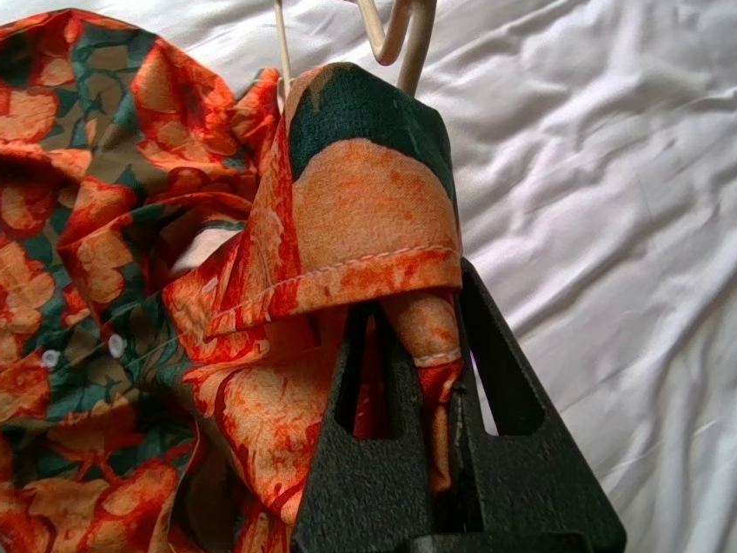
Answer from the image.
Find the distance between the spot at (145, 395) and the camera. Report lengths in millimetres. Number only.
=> 405
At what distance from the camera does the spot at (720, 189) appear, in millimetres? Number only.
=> 436
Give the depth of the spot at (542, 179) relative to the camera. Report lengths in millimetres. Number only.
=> 438
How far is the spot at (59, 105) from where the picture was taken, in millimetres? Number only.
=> 437
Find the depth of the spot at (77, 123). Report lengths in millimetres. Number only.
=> 434
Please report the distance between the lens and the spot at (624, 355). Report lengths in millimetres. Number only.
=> 421
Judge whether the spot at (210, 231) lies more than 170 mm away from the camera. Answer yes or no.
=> yes
